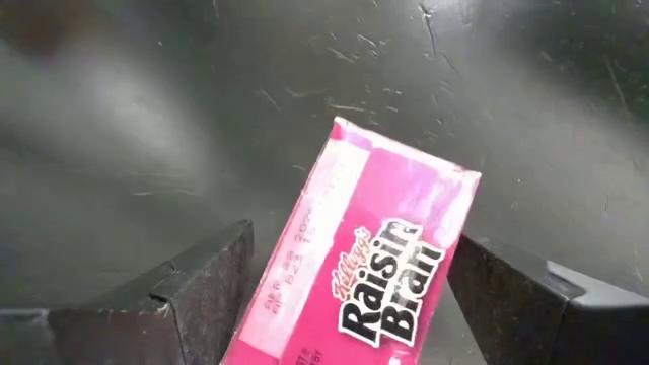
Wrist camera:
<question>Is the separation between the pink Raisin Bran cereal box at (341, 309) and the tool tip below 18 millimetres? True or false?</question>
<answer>False.</answer>
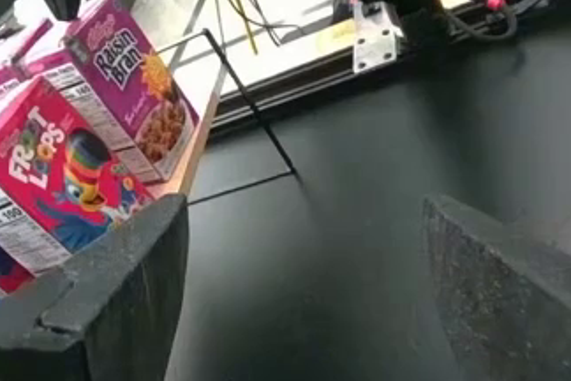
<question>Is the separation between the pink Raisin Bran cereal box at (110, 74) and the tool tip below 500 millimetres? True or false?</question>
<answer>True.</answer>
